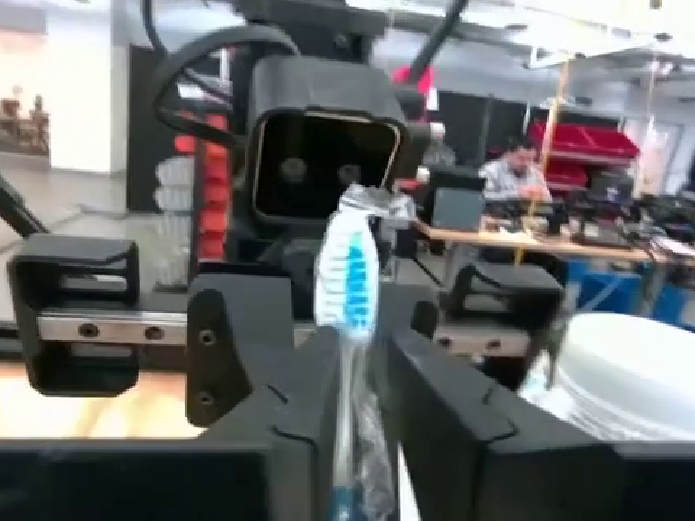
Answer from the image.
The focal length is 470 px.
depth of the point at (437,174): 7.2 feet
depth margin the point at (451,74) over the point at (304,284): 15.2 feet
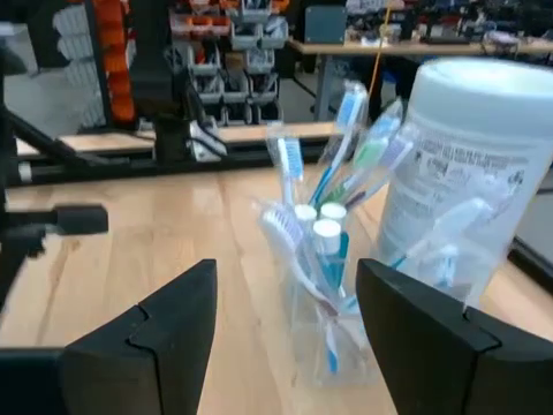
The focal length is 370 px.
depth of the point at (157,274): 1.2 feet
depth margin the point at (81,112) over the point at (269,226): 7.8 feet
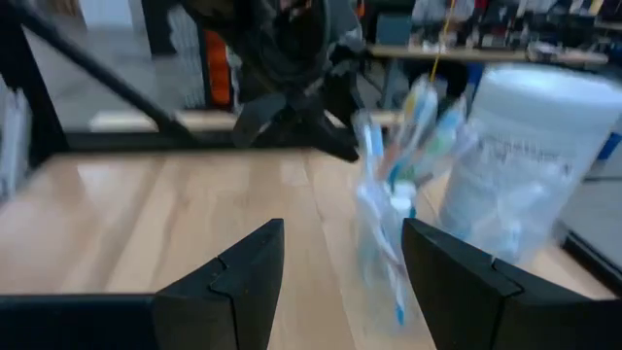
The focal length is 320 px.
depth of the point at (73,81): 11.3 feet
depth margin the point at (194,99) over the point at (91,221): 7.6 feet
